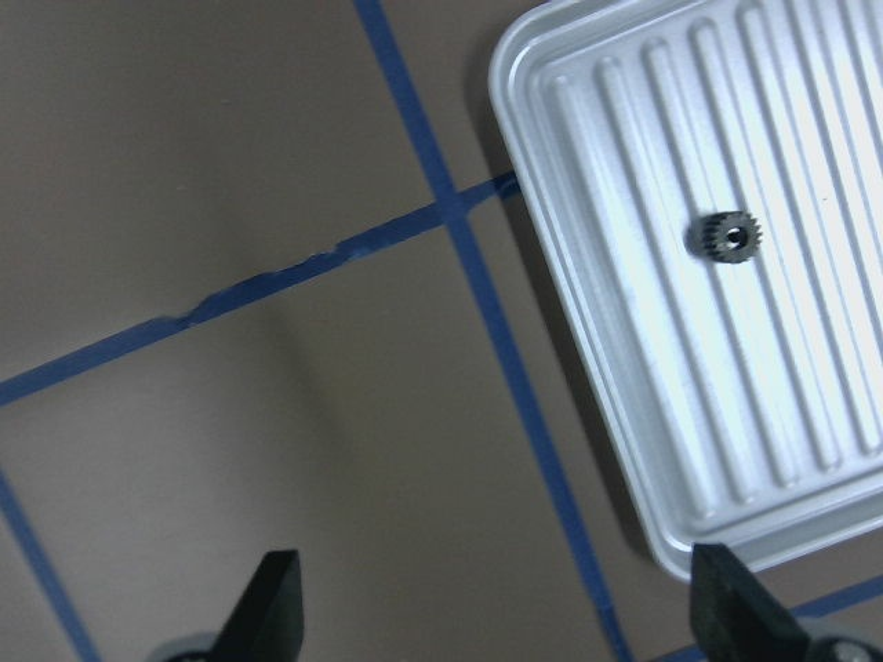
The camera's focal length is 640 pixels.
For the hand to aim right at the gear at pixel (727, 235), up or down according to its camera? Return JSON. -> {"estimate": "up"}
In this picture, how far from the camera is the gear at pixel (727, 235)? Report lengths in centimetres. Return JSON. -> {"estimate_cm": 26.1}
In the picture from the camera on the wrist, what's the up/down difference between the tray at pixel (773, 415) and the gripper's direction line? Report lengths in centimetres. Return JSON. Use signs: + is down. -> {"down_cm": -0.6}
Left of the end effector or right of it, where's the tray at pixel (773, 415)? Return JSON. -> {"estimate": "right"}
What's the along-axis gap between the gripper tips and the tray at pixel (773, 415)? Report lengths in centimetres. Return JSON. -> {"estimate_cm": 12.8}
Is the gear at pixel (727, 235) leftward or rightward of the gripper? Return JSON. -> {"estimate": "right"}
